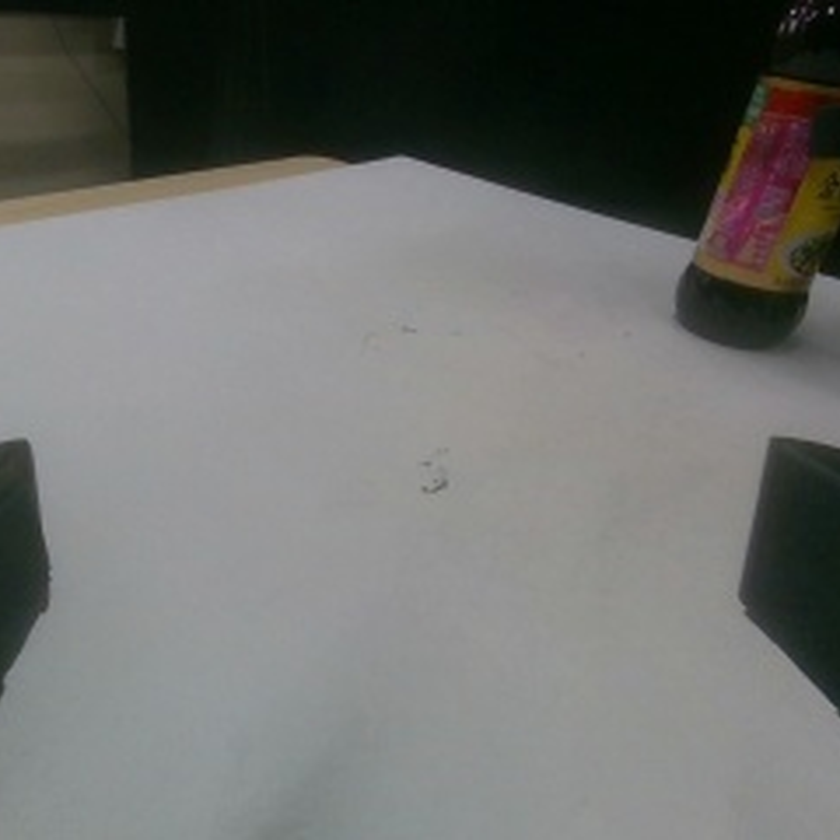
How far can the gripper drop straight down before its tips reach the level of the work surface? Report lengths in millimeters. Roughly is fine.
around 91 mm
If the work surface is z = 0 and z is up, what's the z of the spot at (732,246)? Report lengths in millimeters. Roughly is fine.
around 51 mm
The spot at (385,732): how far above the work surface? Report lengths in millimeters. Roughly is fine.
around 0 mm
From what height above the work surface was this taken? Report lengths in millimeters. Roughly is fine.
around 156 mm
